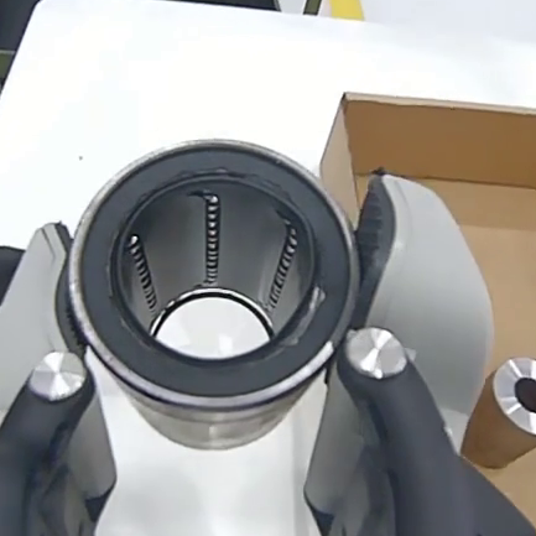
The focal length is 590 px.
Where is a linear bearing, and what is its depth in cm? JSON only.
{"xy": [207, 399], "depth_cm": 9.7}
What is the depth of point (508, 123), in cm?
37.3
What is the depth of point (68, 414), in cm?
8.4
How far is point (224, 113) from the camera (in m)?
0.44
